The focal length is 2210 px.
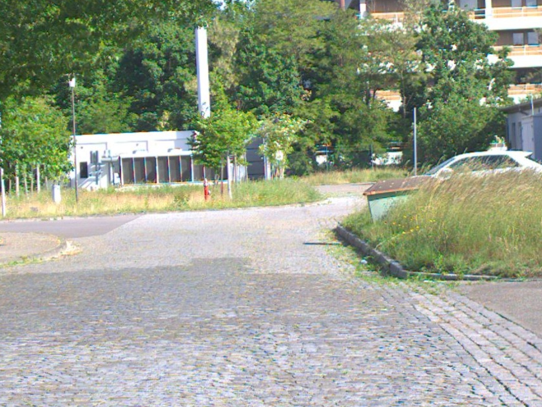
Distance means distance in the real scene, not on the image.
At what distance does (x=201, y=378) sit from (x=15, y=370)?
1.78 meters

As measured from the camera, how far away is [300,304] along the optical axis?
24776mm

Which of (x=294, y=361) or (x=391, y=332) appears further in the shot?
(x=391, y=332)

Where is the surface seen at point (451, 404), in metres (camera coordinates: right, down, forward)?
(1.14, 1.26, 14.03)

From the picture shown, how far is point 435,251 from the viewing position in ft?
102

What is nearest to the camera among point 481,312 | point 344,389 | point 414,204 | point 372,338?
point 344,389

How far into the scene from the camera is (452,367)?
16332mm

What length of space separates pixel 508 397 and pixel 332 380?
1.59 metres

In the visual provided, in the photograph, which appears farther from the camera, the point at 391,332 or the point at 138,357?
the point at 391,332

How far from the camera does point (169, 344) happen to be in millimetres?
19193

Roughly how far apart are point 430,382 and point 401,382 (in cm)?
20

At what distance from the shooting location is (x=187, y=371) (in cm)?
1625

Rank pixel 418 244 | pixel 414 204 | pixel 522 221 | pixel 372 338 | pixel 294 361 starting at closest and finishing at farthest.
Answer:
pixel 294 361 < pixel 372 338 < pixel 522 221 < pixel 418 244 < pixel 414 204

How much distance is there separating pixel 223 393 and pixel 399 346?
12.4ft

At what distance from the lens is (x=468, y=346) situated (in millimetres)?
18002

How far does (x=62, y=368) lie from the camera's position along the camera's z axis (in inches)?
655

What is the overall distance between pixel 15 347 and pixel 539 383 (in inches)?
228

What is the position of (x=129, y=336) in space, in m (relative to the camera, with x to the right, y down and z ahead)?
(-1.30, 1.21, 20.22)

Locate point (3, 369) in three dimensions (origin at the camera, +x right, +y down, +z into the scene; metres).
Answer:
(-2.03, 1.25, 16.74)

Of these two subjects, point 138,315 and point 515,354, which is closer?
point 515,354

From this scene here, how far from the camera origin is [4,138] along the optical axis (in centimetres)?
5126

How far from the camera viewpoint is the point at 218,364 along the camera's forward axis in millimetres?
16823

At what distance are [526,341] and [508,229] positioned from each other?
10.6 metres
